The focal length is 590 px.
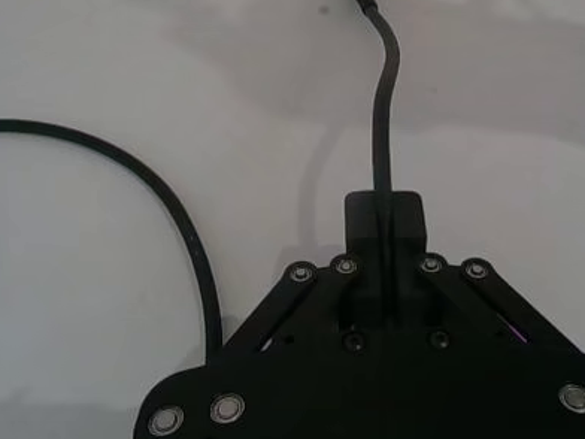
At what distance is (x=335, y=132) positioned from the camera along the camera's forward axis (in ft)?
0.68

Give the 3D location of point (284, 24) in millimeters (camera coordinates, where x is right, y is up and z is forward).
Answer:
(-3, 81, 242)

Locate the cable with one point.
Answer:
(384, 82)

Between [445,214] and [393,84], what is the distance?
0.191ft

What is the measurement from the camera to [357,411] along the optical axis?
9.8cm

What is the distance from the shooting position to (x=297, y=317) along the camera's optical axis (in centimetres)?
13.4

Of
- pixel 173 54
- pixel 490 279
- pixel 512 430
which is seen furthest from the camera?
pixel 173 54

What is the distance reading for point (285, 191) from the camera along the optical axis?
195 mm

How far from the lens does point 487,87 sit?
0.22 meters

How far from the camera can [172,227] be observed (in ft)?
0.64

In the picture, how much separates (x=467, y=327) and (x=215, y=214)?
0.09 meters

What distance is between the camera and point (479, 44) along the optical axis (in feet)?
0.76

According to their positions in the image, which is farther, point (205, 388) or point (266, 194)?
point (266, 194)

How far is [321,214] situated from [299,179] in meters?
0.02

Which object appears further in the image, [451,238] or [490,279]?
[451,238]

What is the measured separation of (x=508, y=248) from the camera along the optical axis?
17.8 cm

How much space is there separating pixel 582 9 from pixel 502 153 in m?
0.10

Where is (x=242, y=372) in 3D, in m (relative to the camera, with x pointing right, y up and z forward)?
(-0.008, -0.027, 0.108)
